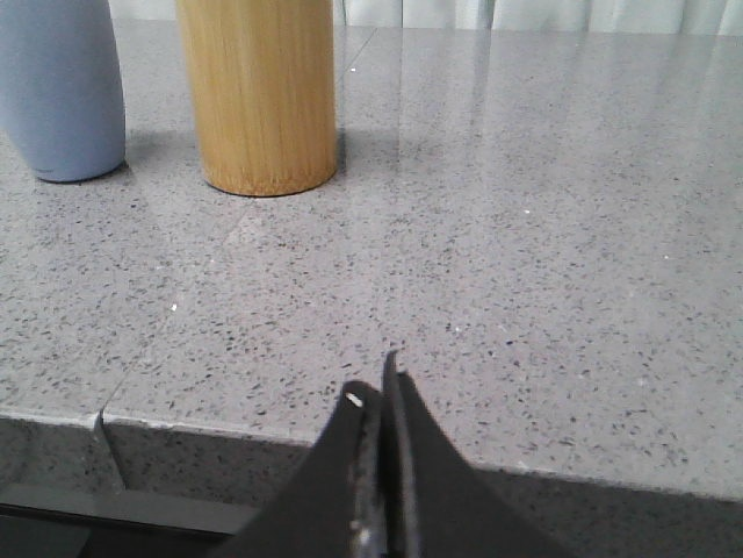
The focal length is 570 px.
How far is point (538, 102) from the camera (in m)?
0.455
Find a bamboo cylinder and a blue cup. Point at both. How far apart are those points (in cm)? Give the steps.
Bamboo cylinder: pixel (257, 94), depth ≈ 28.6 cm
Blue cup: pixel (62, 87), depth ≈ 30.0 cm
Gap across the image ≈ 10.4 cm
Depth gap = 30.0 - 28.6 = 1.4 cm
Distance = sqrt(gap across the image^2 + depth gap^2) = sqrt(10.4^2 + 1.4^2) = 10.5 cm
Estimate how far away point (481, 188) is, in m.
0.326
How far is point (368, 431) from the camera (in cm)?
9.1
